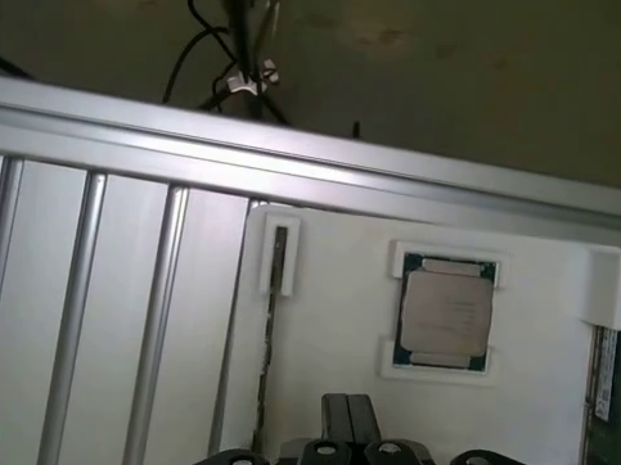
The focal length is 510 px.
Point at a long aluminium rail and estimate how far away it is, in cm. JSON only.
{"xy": [286, 152], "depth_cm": 25.3}
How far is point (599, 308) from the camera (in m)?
0.245
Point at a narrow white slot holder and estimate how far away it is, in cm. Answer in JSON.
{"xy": [278, 257], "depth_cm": 22.2}
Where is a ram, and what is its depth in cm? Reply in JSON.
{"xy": [615, 383], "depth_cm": 23.9}
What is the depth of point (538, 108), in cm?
117.0
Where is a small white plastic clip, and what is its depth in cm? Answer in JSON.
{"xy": [604, 287], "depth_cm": 24.4}
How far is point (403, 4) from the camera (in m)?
1.154
